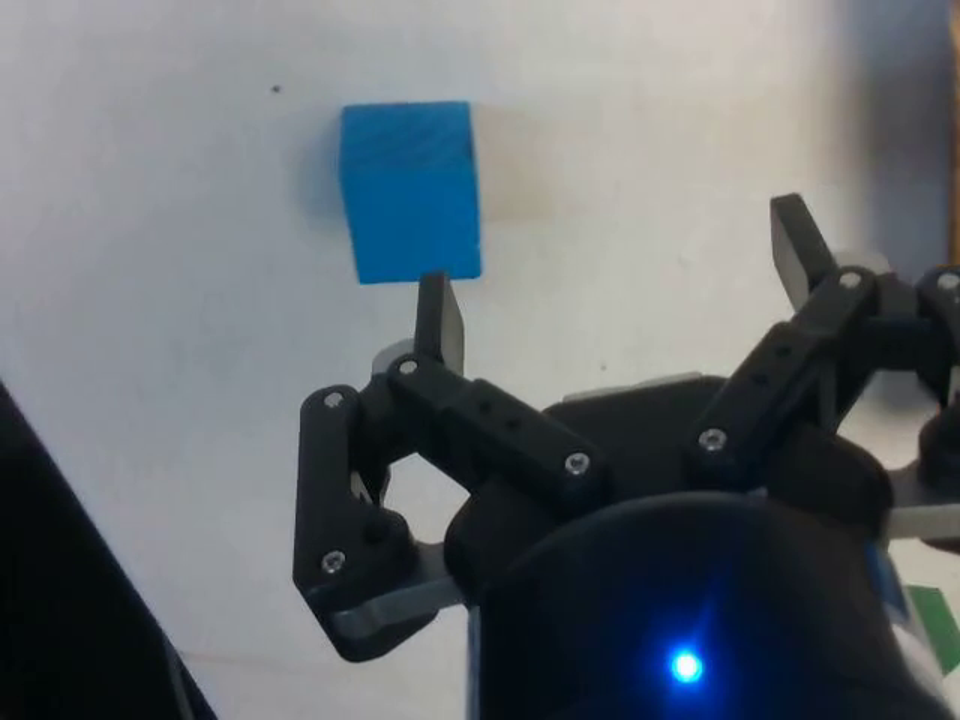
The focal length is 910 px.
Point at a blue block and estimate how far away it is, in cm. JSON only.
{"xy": [408, 173], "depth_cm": 31.9}
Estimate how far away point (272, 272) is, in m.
0.41
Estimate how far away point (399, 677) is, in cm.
65.6
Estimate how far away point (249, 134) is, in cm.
35.9
